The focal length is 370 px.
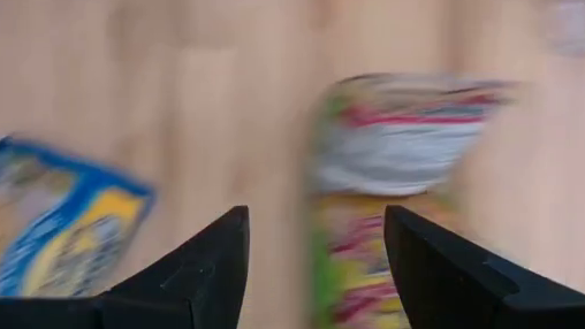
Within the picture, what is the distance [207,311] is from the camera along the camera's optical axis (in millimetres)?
67

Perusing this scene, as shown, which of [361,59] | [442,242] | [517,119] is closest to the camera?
[442,242]

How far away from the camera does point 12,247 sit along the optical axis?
0.878 ft

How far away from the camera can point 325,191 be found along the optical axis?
317 mm

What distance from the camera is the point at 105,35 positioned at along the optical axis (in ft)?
0.976

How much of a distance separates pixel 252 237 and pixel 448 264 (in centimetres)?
27.3

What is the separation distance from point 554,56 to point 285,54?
294 millimetres

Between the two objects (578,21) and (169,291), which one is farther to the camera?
(578,21)

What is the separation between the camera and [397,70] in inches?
14.05

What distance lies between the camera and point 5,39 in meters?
0.281

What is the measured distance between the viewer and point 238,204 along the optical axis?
1.081ft

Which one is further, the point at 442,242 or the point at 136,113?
the point at 136,113

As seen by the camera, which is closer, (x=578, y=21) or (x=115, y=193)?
(x=115, y=193)

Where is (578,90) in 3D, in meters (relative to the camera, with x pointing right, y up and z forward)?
(0.312, 0.081, 0.406)

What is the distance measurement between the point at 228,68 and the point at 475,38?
24.9 cm

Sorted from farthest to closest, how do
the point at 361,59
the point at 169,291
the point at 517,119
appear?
1. the point at 517,119
2. the point at 361,59
3. the point at 169,291

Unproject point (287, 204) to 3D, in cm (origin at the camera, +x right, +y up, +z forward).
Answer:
(-0.5, -3.6, 34.0)

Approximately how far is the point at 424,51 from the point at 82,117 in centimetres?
31.4

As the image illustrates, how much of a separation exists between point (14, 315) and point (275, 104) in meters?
0.306

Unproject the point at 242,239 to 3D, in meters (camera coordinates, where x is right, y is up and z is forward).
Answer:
(-0.012, -0.018, 0.091)

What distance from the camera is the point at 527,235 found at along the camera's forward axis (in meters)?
0.403

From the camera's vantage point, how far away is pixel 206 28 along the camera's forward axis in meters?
0.315

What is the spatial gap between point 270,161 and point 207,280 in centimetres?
26.9
